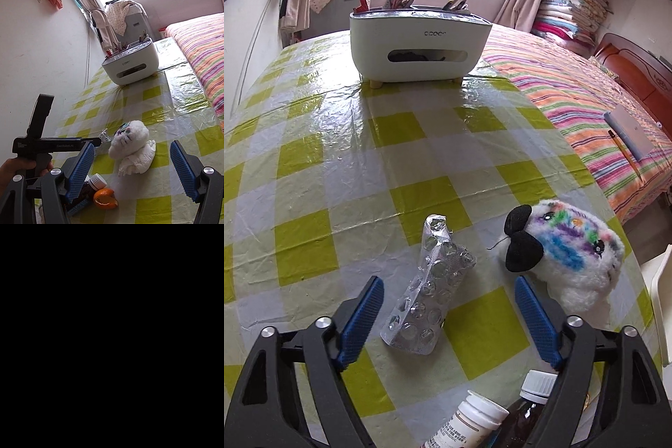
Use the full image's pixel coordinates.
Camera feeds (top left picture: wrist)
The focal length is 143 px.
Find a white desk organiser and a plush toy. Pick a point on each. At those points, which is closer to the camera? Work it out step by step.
White desk organiser: pixel (132, 62), depth ≈ 46.9 cm
Plush toy: pixel (129, 139), depth ≈ 23.2 cm
Depths: 23.2 < 46.9
Closer to the camera: plush toy
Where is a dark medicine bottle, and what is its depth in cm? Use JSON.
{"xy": [91, 187], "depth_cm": 21.8}
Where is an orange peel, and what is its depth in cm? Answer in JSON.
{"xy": [105, 198], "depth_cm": 19.9}
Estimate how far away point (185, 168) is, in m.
0.084
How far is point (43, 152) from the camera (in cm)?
19.0
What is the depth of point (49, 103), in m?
0.222
